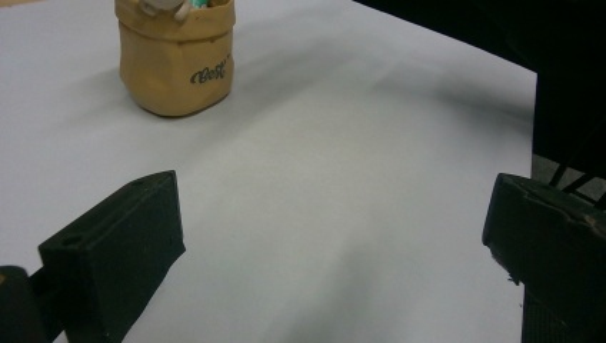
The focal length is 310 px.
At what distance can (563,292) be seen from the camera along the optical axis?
63mm

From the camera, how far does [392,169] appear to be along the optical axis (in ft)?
0.787

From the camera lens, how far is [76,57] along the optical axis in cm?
26.8

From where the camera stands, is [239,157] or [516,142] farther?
[516,142]

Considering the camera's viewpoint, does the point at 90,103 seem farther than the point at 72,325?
Yes

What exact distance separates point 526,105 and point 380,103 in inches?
7.72

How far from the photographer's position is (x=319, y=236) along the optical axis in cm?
18.5

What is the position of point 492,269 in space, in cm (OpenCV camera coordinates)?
(11.7, 6.0, 19.1)

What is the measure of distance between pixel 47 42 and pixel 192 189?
0.724ft

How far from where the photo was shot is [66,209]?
16.8 centimetres

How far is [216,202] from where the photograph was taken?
18.9 cm

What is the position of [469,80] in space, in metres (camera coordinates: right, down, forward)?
(0.205, -0.113, 0.380)

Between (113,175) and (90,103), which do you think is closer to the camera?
(113,175)

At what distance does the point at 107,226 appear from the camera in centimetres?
6.1

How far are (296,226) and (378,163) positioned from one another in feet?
0.298

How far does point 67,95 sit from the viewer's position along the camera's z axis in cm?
23.2

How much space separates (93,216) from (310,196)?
0.149m

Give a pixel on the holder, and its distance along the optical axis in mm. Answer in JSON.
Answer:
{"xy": [175, 60], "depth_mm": 203}
